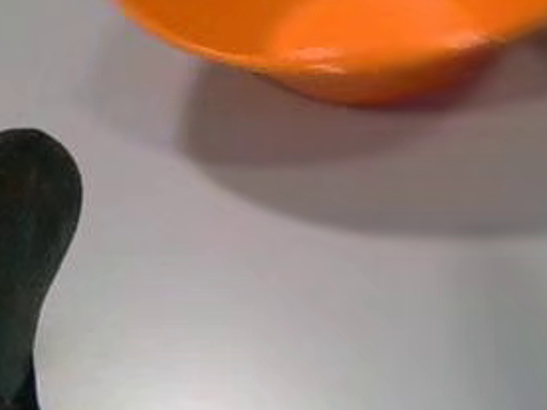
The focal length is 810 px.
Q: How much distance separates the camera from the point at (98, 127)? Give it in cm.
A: Approx. 33.2 centimeters.
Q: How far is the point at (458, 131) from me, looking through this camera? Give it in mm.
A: Approx. 292 millimeters.
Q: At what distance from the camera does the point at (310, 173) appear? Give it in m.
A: Approx. 0.290 meters.
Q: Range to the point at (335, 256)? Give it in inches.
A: Approx. 10.2 inches.
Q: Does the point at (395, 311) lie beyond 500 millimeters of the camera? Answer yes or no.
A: No.
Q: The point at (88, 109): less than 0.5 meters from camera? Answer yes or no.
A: Yes.
